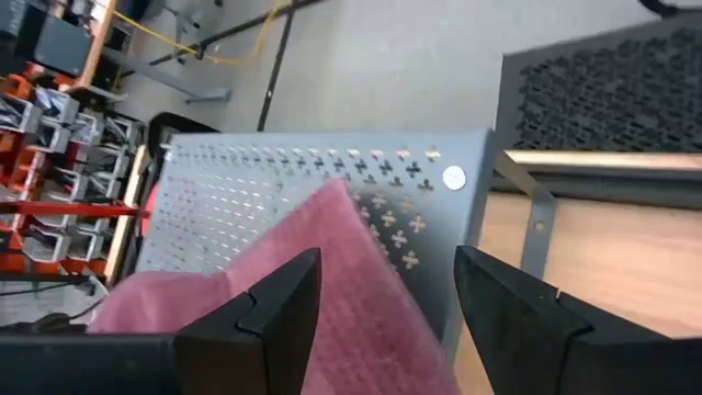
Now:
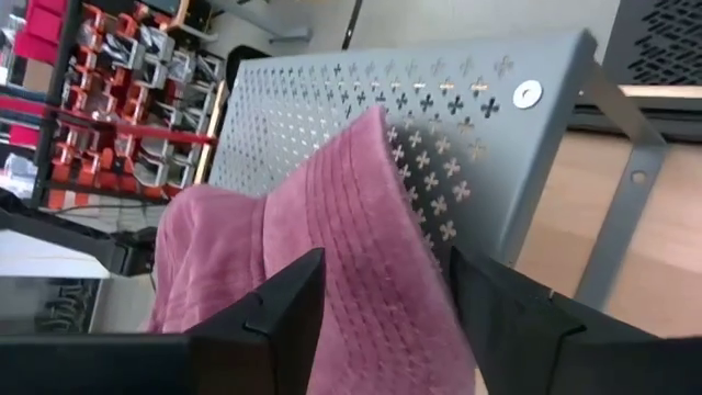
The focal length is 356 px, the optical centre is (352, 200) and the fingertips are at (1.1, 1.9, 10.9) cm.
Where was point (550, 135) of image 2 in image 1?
[476, 212]
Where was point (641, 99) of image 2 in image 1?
[528, 165]
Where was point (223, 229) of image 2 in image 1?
[188, 314]
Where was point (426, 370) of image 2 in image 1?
out of view
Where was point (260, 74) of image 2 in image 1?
[196, 149]
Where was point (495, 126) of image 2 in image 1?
[432, 203]
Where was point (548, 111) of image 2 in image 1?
[472, 192]
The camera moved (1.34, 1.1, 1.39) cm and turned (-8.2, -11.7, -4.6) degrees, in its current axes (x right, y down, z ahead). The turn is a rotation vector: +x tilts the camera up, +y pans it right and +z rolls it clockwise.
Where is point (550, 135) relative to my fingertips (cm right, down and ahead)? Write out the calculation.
In image 1: (476, 212)
Lens distortion: small
With the camera's turn undone = (476, 212) rotated by (8.2, 11.7, 4.6) degrees = (566, 174)
Parallax in y = 174 − 135 = 39 px
Pixels from centre = 174 − 200 = -26 px
Depth = (focal length × move down − pixels from centre × move ahead) / parallax = (356 × 1.1 − (-26) × 1.39) / 39 = (391.6 − (-36.14)) / 39 = 427.74 / 39 = 11.0 cm
Right of the camera = (x − centre x) × depth / focal length = (550 − 352) × 11.0 / 356 = 6.1 cm
Down from the camera = (y − centre y) × depth / focal length = (135 − 200) × 11.0 / 356 = -2.0 cm
From the fingertips = (right, down, depth) − fingertips = (6.1, -2.0, 11.0) − (1.1, 1.9, 10.9) = (5.0, -3.9, 0.1) cm
If I closed now, would that point be between the fingertips? no
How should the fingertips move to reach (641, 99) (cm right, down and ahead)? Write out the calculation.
In image 1: (528, 165)
Lens distortion: small, but there's too little parallax to triangulate reliably
Depth by eye ≈ 20.5 cm
Right of the camera ≈ 16.9 cm
Down from the camera ≈ -5.9 cm
From the fingertips = (right, down, depth) − fingertips = (16.9, -5.9, 20.5) − (1.1, 1.9, 10.9) = (15.8, -7.8, 9.6) cm
If I closed now, would that point be between the fingertips? no
